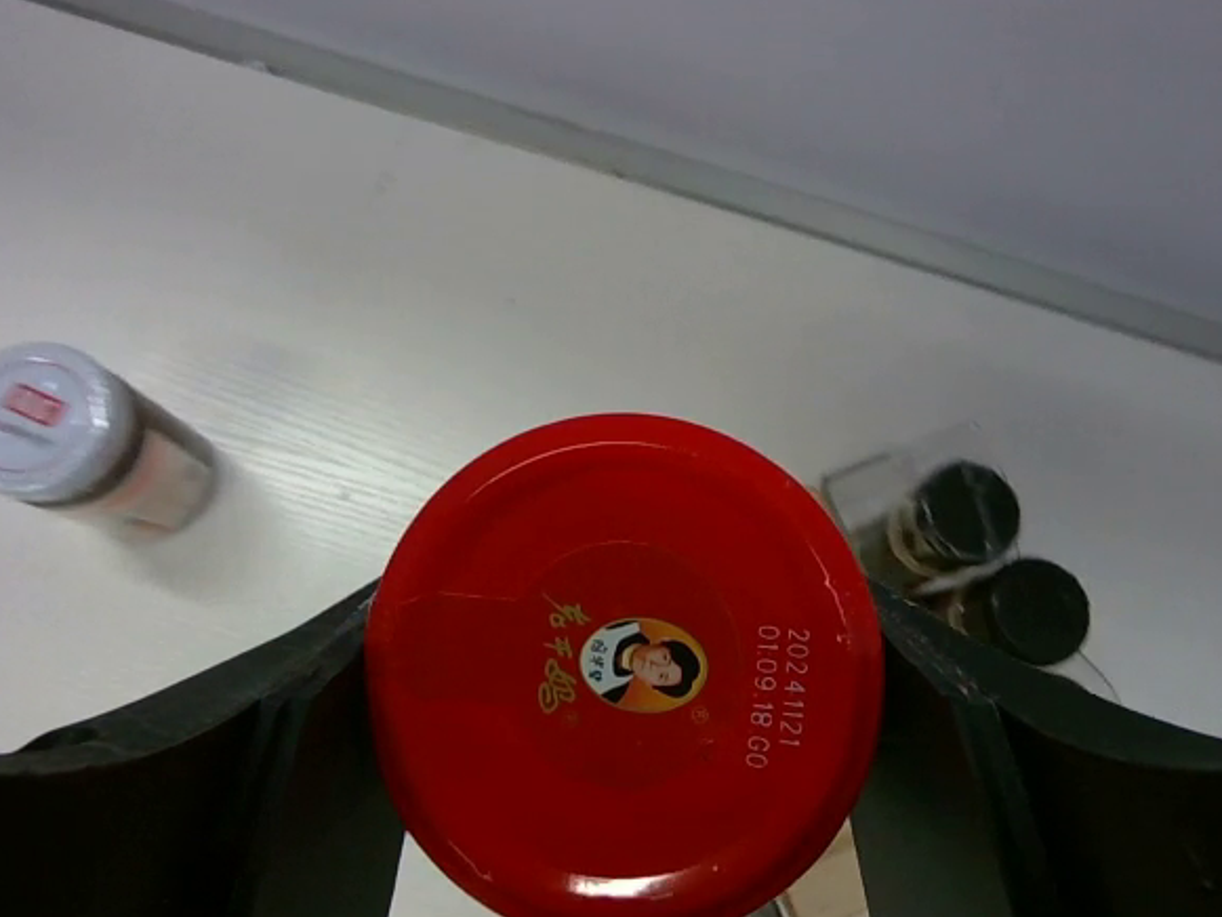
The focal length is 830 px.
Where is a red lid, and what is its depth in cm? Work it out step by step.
Location: (625, 638)
Edges: (374, 707), (879, 651)
Size in pixels = √((879 − 374)² + (707 − 651)²) = 508 px
True size ≈ 6.4 cm
Depth = focal length × true size / size in pixels = 830 × 6.4 / 508 = 10.5 cm
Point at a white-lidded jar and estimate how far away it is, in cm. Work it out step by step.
Location: (59, 434)
Edges: (61, 510), (107, 370)
Size in pixels = √((107 − 61)² + (510 − 370)²) = 147 px
True size ≈ 5.7 cm
Depth = focal length × true size / size in pixels = 830 × 5.7 / 147 = 32.2 cm
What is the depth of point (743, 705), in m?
0.10
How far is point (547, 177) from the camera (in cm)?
45.9
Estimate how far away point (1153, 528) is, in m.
0.42
